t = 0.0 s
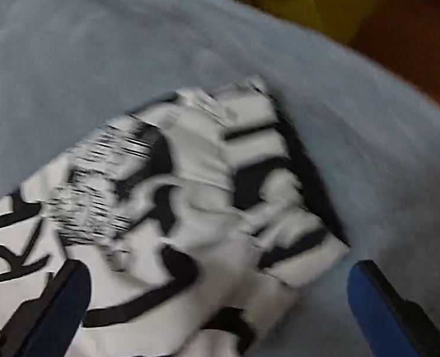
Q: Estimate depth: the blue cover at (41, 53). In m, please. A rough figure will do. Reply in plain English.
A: Roughly 0.31 metres.
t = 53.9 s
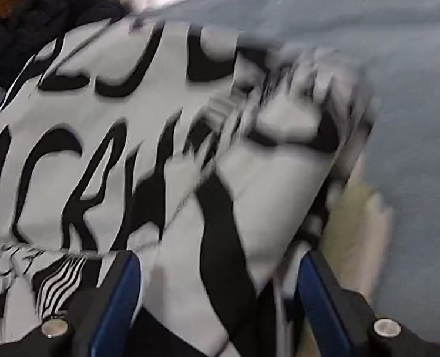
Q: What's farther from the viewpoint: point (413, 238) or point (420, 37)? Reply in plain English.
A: The farther one is point (420, 37).
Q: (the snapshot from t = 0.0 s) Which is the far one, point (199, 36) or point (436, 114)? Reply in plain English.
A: Point (199, 36).
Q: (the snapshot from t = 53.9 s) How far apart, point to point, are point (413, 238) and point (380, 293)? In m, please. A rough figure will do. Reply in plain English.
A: About 0.05 metres.
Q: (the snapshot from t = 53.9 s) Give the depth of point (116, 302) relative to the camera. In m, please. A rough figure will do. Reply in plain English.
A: Its depth is about 0.09 metres.
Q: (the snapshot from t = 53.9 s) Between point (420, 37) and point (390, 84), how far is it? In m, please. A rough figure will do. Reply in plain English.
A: It's about 0.11 metres.
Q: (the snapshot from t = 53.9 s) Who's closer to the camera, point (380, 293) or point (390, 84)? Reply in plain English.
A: Point (380, 293) is closer.
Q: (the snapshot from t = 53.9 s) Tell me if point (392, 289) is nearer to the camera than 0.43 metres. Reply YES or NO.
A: YES.
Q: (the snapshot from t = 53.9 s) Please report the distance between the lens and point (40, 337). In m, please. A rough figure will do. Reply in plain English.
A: Depth: 0.07 metres.
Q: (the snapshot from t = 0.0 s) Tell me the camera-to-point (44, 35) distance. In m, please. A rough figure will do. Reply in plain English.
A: Looks like 0.31 metres.
